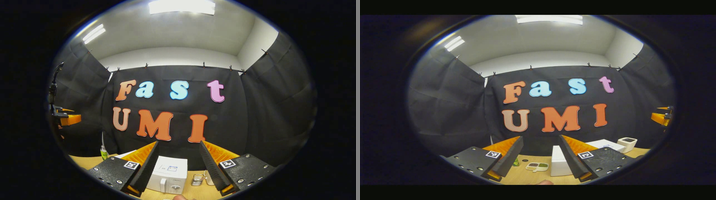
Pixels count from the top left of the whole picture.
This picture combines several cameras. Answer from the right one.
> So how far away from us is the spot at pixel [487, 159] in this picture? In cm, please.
~4.8 centimeters.
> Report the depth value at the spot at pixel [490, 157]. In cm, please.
~5.3 centimeters.
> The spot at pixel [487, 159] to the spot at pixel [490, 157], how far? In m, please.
~0.005 meters.
